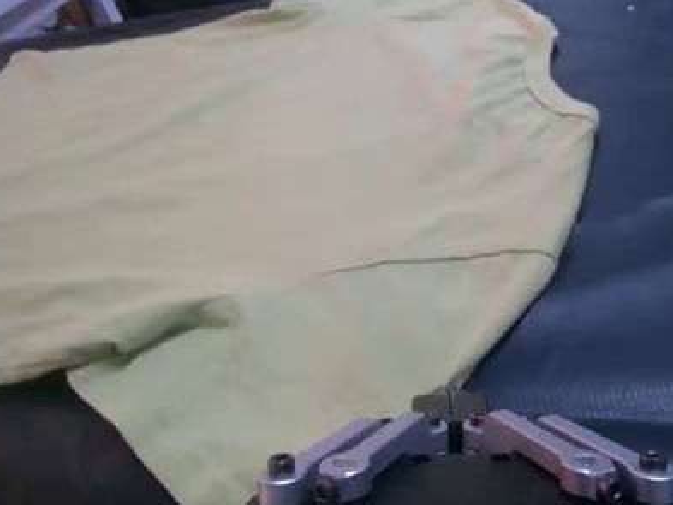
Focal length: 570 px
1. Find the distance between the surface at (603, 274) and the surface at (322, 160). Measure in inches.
approximately 8.0 inches
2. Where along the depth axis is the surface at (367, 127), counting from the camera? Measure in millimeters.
approximately 408 millimeters
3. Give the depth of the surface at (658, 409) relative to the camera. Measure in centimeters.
approximately 20.4 centimeters
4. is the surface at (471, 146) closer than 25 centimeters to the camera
nope
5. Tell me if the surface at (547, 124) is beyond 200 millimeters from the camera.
yep
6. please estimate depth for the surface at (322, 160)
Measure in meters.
approximately 0.390 meters
